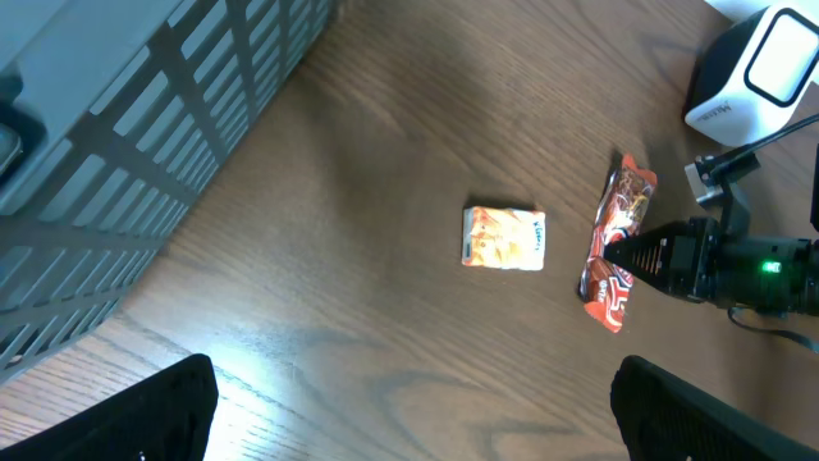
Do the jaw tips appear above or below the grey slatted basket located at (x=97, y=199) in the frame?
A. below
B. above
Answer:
A.
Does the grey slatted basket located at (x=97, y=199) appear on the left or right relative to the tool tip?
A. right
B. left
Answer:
B.
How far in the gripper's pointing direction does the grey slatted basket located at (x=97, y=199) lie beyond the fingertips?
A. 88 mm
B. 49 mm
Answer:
A.
